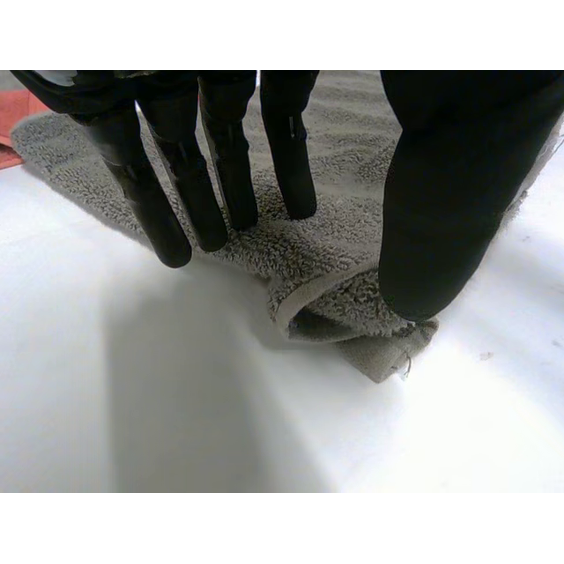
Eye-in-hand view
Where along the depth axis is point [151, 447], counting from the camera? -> 13.7 centimetres
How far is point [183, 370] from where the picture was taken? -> 15.8 centimetres
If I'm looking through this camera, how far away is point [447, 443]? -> 14.1 centimetres
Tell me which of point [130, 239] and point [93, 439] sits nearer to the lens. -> point [93, 439]
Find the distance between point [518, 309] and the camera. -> 18.6 centimetres
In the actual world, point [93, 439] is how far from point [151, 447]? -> 2.4 centimetres
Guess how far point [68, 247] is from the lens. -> 21.6 centimetres
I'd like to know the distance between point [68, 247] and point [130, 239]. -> 4.0 centimetres
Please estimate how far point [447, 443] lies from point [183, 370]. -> 11.7 centimetres
